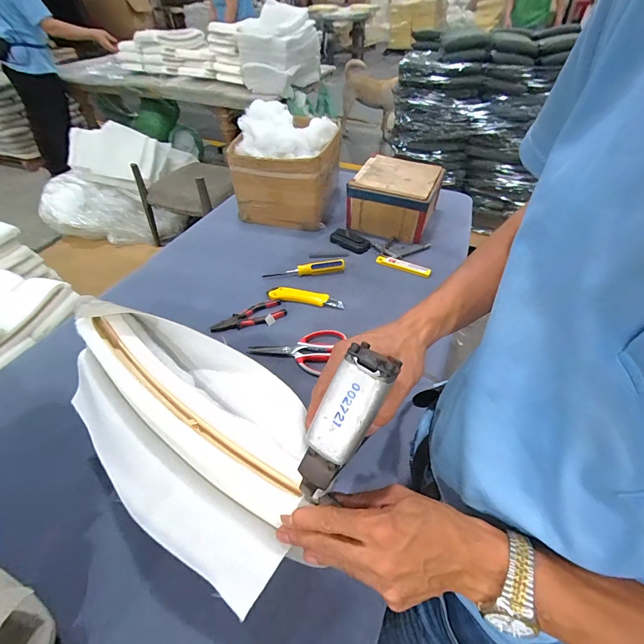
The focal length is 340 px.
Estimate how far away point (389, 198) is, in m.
0.875
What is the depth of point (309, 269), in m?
0.798
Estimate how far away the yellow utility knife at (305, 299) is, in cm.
75.6
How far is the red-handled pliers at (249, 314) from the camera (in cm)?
71.1
